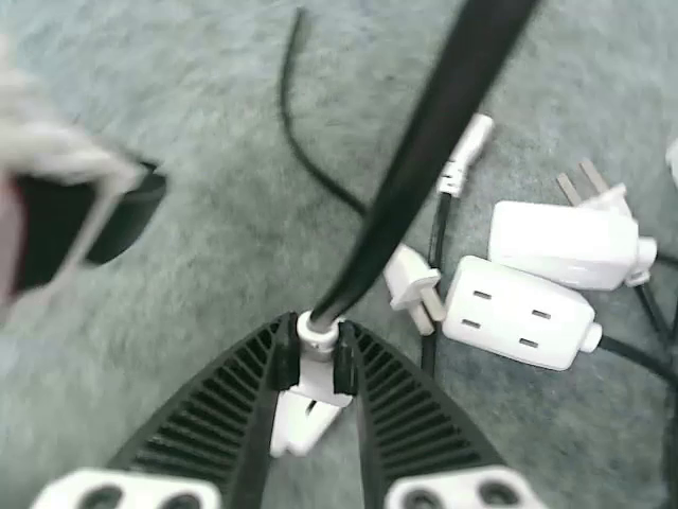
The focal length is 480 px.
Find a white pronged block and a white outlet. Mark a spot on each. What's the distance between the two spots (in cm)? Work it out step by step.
White pronged block: pixel (567, 244), depth ≈ 18.1 cm
White outlet: pixel (519, 312), depth ≈ 18.0 cm
Gap across the image ≈ 3.1 cm
Depth gap = 18.1 - 18.0 = 0.1 cm
Straight-line distance = sqrt(gap across the image^2 + depth gap^2) = sqrt(3.1^2 + 0.1^2) = 3.1 cm
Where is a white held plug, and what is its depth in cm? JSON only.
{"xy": [305, 407], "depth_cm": 19.0}
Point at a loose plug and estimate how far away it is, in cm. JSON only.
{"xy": [408, 278], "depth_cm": 19.3}
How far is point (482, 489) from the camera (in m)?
0.07
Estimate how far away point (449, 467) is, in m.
0.08
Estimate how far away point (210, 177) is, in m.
0.23
